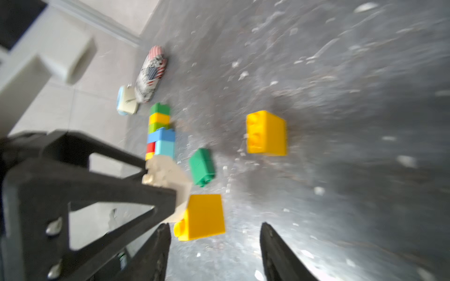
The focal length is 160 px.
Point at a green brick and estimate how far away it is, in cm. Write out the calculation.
Pixel: (155, 126)
Edge pixels: (148, 129), (165, 124)
Span in the image = √((165 - 148)² + (129 - 124)²) = 18 px
True span ≈ 3.7 cm
Distance = focal length · true span / span in the image = 160 · 3.7 / 18 = 32.9 cm
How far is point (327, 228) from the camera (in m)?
0.118
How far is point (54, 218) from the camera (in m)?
0.069
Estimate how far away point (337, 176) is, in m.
0.118
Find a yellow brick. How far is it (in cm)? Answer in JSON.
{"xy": [202, 223], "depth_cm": 13.1}
